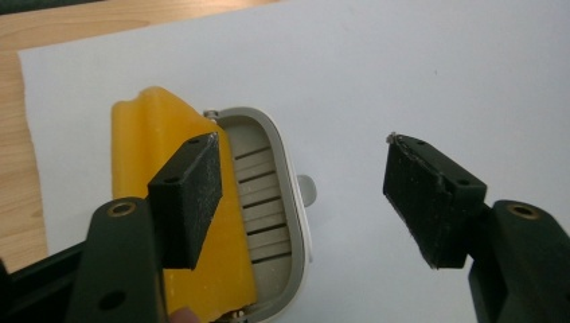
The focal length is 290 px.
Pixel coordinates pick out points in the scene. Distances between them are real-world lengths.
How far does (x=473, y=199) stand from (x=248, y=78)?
0.716ft

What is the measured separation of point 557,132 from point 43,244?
0.447 meters

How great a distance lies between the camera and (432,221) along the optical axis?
0.082m

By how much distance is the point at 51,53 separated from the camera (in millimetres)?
238

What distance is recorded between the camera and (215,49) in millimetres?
265

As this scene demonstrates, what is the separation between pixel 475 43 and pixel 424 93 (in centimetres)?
10.6

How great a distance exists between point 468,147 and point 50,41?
1.233 feet

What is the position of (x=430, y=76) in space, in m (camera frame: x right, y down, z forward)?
(0.147, -0.087, 0.293)

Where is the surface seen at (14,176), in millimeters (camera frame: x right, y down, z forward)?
(-191, 11, 204)

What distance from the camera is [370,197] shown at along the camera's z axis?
23.4 cm

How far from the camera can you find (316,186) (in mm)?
231

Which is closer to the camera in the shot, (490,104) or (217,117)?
(217,117)

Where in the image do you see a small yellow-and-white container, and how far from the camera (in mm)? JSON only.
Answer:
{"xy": [222, 222], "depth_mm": 158}

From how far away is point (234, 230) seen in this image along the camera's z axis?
16.6cm

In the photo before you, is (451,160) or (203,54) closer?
(451,160)

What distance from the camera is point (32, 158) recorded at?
0.689 ft

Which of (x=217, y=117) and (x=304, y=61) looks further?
(x=304, y=61)

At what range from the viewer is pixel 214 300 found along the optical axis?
0.133m
